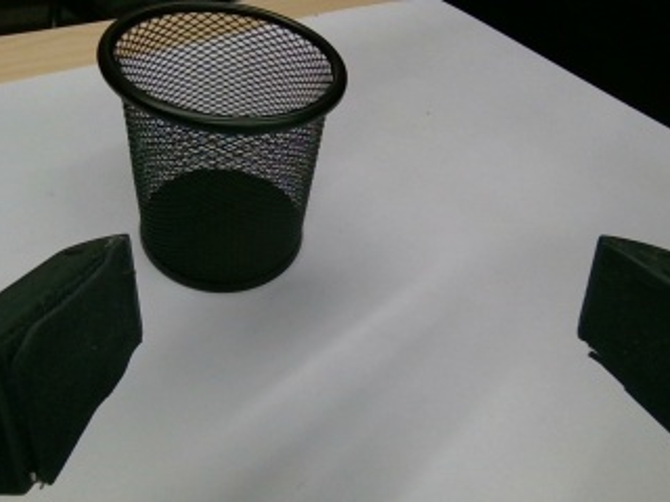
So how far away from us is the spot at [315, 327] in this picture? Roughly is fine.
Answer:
22 centimeters
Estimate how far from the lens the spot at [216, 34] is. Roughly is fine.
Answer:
20 centimeters
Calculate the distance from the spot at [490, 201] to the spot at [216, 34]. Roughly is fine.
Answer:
20 centimeters
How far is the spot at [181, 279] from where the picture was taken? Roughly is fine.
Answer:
21 centimeters
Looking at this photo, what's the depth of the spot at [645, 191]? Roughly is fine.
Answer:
35 centimeters
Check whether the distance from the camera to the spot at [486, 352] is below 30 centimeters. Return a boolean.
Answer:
True
